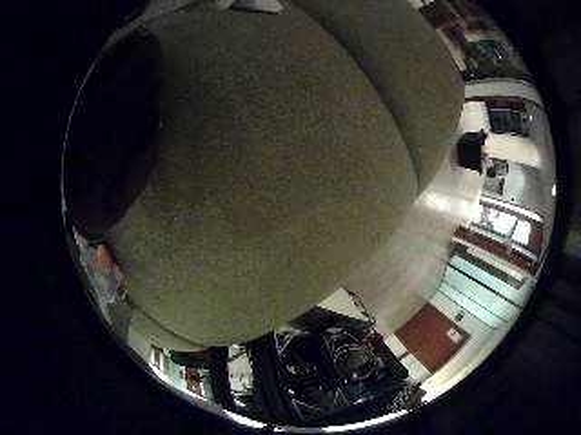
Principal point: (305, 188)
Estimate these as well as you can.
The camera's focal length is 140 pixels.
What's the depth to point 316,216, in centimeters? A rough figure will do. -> 11 centimeters
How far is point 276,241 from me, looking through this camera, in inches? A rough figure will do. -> 4 inches
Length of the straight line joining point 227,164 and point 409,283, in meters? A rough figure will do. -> 2.04 meters
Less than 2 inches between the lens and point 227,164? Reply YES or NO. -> NO
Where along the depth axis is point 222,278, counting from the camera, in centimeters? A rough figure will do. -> 10 centimeters
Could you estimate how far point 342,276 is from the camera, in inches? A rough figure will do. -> 6 inches
